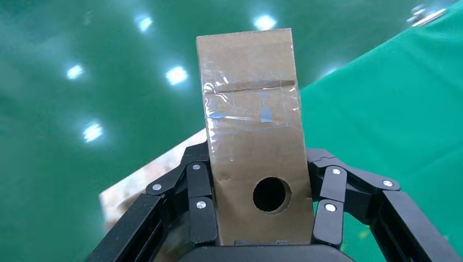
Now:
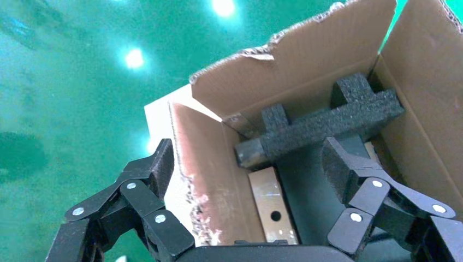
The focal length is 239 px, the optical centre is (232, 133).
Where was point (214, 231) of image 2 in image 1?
out of view
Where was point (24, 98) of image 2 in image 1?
out of view
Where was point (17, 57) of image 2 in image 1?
out of view
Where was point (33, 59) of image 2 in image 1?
out of view
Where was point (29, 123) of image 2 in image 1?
out of view
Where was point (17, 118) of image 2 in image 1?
out of view
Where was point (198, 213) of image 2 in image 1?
out of view
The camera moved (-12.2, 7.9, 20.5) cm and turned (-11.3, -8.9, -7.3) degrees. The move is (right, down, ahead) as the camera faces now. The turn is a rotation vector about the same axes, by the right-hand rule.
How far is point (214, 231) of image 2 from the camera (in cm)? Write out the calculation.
Match in image 1: out of view, so can't triangulate
Depth by eye ~ 29.2 cm
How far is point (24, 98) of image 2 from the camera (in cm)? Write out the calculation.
Match in image 1: out of view, so can't triangulate
Depth by eye ~ 67.9 cm
